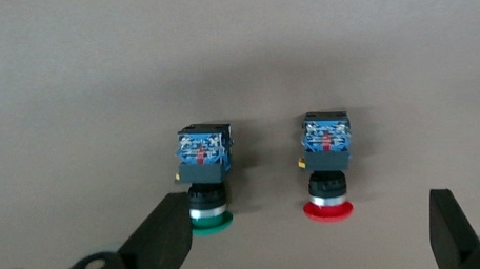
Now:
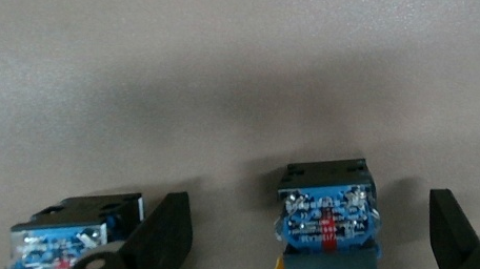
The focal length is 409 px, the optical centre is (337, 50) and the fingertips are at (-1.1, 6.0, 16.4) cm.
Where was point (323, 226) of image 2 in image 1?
[324, 139]
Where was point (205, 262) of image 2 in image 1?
[261, 160]
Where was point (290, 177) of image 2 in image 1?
[308, 117]
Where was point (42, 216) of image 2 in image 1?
[187, 129]
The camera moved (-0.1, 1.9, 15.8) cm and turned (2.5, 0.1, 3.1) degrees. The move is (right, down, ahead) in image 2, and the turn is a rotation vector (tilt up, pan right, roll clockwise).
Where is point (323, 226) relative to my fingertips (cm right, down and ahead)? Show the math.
In image 1: (324, 139)
Lens distortion: small
With the camera's turn undone = (324, 139) rotated by (-2.5, -0.1, -3.1) degrees = (329, 158)
Parallax in y = 158 - 226 = -68 px
Pixels from centre = 158 - 50 = 108 px
Depth = (focal length * move down - pixels from centre * move ahead) / parallax = (409 * 1.9 - 108 * 15.8) / (-68) = (777.1 - 1706.4) / (-68) = -929.3 / (-68) = 13.7 cm
Right of the camera = (x - centre x) * depth / focal length = (323 - 337) * 13.7 / 409 = -0.5 cm
Down from the camera = (y - centre y) * depth / focal length = (226 - 50) * 13.7 / 409 = 5.9 cm
From the fingertips = (right, down, depth) - fingertips = (-0.5, 5.9, 13.7) - (-1.1, 6.0, 16.4) = (0.6, -0.1, -2.7) cm
Between the fingers? maybe
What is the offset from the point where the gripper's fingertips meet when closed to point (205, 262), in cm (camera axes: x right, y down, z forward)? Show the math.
In image 1: (261, 160)
Lens distortion: small
With the camera's turn undone = (261, 160) rotated by (-2.5, -0.1, -3.1) degrees = (266, 183)
Parallax in y = 183 - 262 = -79 px
Pixels from centre = 183 - 50 = 133 px
Depth = (focal length * move down - pixels from centre * move ahead) / parallax = (409 * 1.9 - 133 * 15.8) / (-79) = (777.1 - 2101.4) / (-79) = -1324.3 / (-79) = 16.8 cm
Right of the camera = (x - centre x) * depth / focal length = (205 - 337) * 16.8 / 409 = -5.4 cm
Down from the camera = (y - centre y) * depth / focal length = (262 - 50) * 16.8 / 409 = 8.7 cm
From the fingertips = (right, down, depth) - fingertips = (-5.4, 8.7, 16.8) - (-1.1, 6.0, 16.4) = (-4.3, 2.7, 0.4) cm
Between the fingers? no
